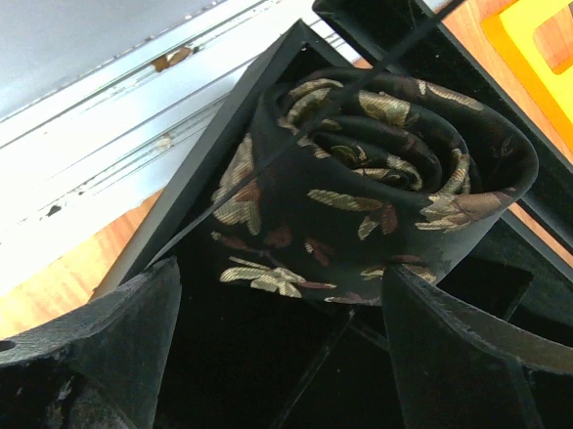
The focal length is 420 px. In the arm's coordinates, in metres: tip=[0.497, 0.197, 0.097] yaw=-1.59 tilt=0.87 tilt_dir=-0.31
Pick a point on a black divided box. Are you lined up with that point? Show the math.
Black divided box: at (280, 374)
Where the gripper would land, going straight down: (279, 269)
Error right in the image ≈ 0.012 m
Error up in the image ≈ -0.055 m
Image right, in the arm's axes = (cos(yaw), sin(yaw)) = (cos(-1.59), sin(-1.59)) = (-0.019, -1.000)
Image up, in the arm's axes = (-sin(yaw), cos(yaw)) = (1.000, -0.019)
Move = error right * image right + error up * image up = 0.012 * (-0.019, -1.000) + (-0.055) * (1.000, -0.019) = (-0.055, -0.011) m
Goal = tip + move = (0.497, 0.197) + (-0.055, -0.011) = (0.442, 0.186) m
Distance to move = sqrt((-0.055)^2 + (-0.011)^2) = 0.056 m
Lined up (within 0.02 m)? 0.056 >= 0.02, so no
